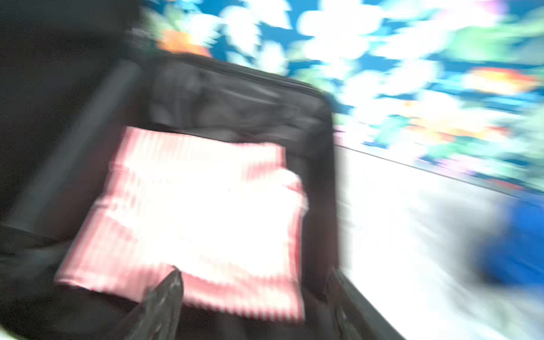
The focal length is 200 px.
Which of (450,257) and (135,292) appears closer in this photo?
(135,292)

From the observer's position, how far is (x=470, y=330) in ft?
1.112

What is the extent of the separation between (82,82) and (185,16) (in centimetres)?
18.0

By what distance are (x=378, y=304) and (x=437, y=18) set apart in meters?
0.387

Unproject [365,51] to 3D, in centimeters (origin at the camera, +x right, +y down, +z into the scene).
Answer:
(14.3, -17.1, 31.5)

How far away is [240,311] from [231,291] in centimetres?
2.3

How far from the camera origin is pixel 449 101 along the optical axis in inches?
14.30

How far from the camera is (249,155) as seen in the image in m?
0.335

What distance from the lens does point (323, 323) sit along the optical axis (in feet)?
0.677

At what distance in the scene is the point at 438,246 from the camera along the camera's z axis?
39.0 cm

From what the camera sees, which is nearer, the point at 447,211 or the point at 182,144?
the point at 182,144

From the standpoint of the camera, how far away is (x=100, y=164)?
239 millimetres

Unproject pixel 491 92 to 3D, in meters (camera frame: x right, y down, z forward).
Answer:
(0.346, -0.115, 0.342)

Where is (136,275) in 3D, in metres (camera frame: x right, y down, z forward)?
(-0.153, 0.111, 0.210)

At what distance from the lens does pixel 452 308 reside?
13.69 inches

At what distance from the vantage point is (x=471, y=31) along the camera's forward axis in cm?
27.8

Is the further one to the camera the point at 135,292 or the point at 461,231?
the point at 461,231

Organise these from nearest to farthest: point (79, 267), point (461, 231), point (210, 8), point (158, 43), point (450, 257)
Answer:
point (79, 267) → point (210, 8) → point (158, 43) → point (450, 257) → point (461, 231)

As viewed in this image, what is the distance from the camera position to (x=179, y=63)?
0.326m

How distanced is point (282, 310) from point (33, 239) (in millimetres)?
270

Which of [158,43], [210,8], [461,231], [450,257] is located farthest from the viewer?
[461,231]

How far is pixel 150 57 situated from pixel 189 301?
337mm

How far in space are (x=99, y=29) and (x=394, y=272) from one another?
549mm
